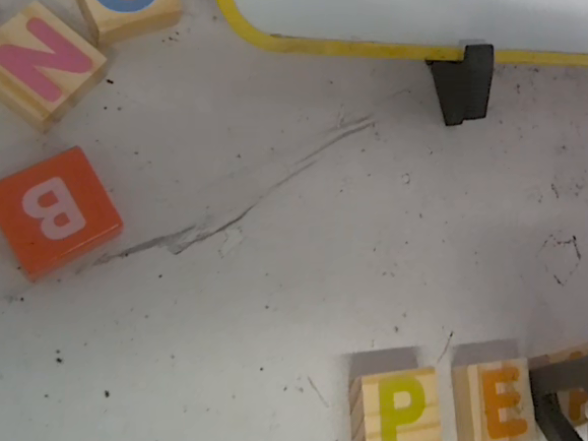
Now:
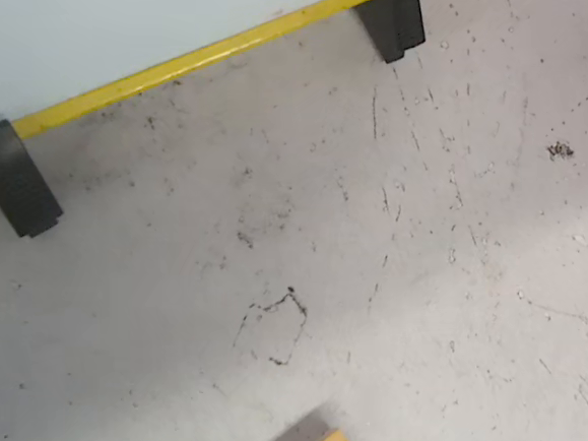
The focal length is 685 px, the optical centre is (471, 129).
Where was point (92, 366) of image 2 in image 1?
[459, 225]
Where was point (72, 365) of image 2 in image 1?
[448, 218]
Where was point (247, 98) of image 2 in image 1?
[572, 100]
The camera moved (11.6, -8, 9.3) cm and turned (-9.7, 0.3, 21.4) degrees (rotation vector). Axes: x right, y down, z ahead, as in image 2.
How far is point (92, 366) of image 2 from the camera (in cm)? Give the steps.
Same point in image 1: (459, 225)
Lens distortion: small, but non-square pixels can throw off triangulation
Depth by eye ~ 21.3 cm
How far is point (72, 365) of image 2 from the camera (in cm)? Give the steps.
Same point in image 1: (448, 218)
Lens distortion: small, but non-square pixels can throw off triangulation
Depth by eye ~ 21.1 cm
